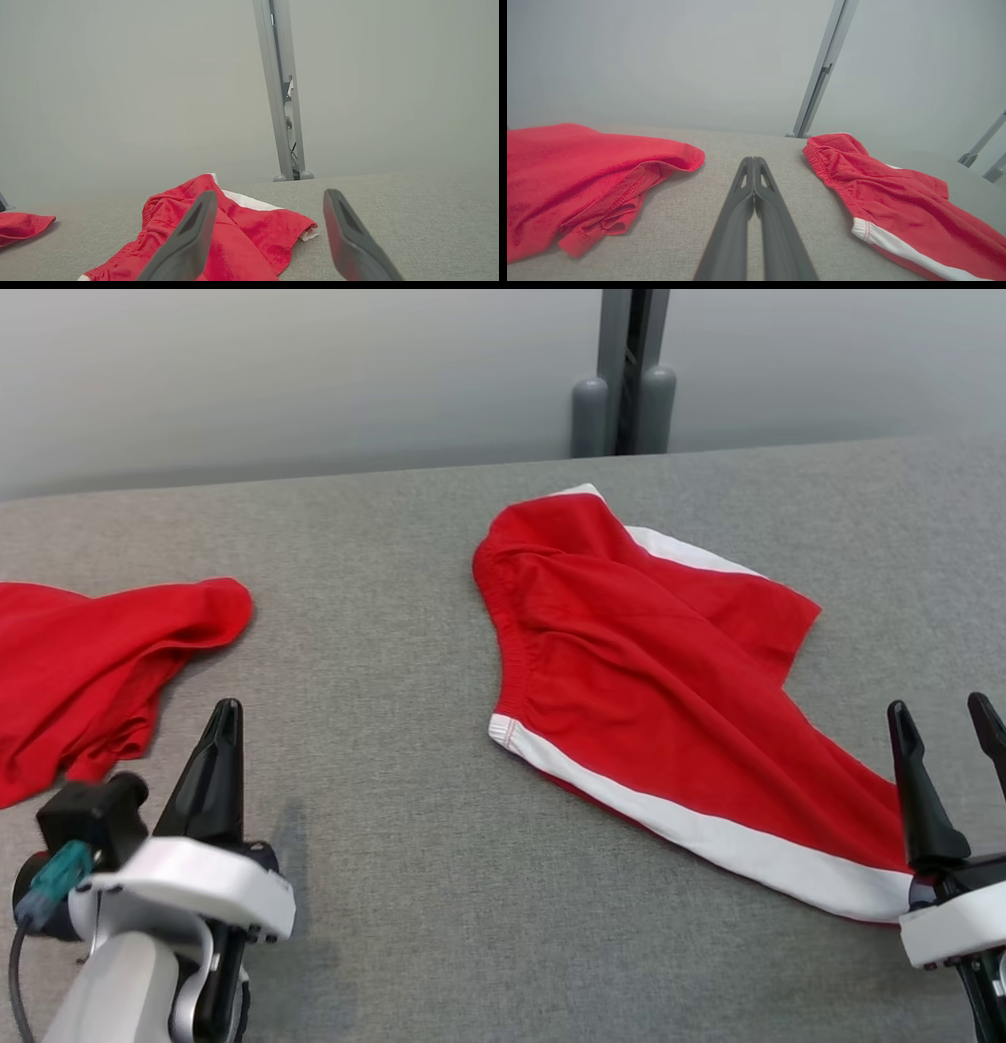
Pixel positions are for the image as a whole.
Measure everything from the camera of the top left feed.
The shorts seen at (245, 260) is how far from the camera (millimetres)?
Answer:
It's 229 millimeters away.
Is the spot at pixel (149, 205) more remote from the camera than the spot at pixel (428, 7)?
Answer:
nope
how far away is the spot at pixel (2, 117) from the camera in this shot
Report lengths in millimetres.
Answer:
Maybe 805 millimeters.
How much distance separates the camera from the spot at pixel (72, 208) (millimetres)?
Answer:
Maybe 493 millimeters.
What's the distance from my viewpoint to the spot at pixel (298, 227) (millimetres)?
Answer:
It's 272 millimeters away.
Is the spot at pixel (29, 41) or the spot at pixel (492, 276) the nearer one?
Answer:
That's the spot at pixel (492, 276).
